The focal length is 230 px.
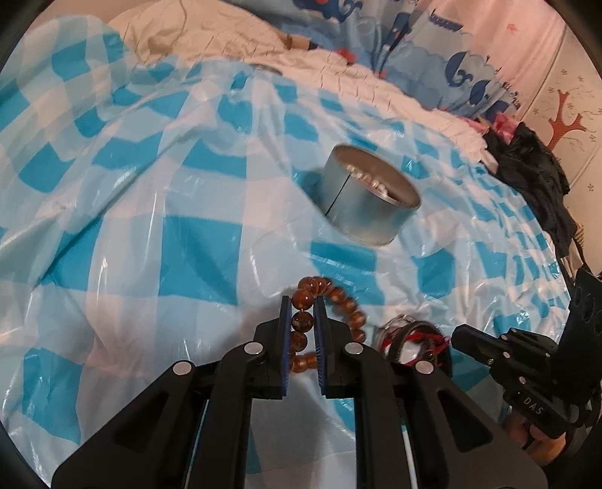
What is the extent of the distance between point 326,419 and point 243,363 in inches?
3.05

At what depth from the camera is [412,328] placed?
0.151 metres

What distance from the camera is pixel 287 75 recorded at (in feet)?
1.585

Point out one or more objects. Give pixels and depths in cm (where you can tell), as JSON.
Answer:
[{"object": "brown bead bracelet", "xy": [303, 321]}, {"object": "metal tin", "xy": [371, 196], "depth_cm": 17.3}]

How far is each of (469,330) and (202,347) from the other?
0.190m

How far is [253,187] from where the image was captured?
171 mm

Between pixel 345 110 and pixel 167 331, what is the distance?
517 mm

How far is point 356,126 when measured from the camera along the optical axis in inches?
14.72

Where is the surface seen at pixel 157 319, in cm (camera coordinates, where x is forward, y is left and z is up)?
(11.9, 8.7, -4.6)

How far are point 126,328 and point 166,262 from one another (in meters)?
0.053

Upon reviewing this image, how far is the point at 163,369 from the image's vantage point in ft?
0.340

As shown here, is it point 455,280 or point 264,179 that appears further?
point 455,280

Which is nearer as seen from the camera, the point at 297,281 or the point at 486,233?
the point at 297,281

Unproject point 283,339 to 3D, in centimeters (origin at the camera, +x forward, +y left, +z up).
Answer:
(8.5, 0.6, -3.7)

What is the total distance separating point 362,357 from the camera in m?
0.074

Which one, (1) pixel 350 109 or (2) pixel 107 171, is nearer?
(2) pixel 107 171

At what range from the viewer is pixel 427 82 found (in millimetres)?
694

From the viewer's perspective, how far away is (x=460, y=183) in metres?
0.353
